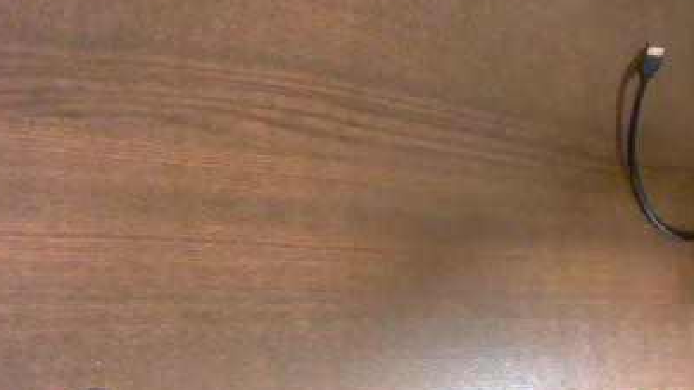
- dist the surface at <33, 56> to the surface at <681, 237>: 488 millimetres
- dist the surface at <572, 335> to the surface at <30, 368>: 350 millimetres
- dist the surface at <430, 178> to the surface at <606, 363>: 208 millimetres
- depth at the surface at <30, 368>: 286 millimetres
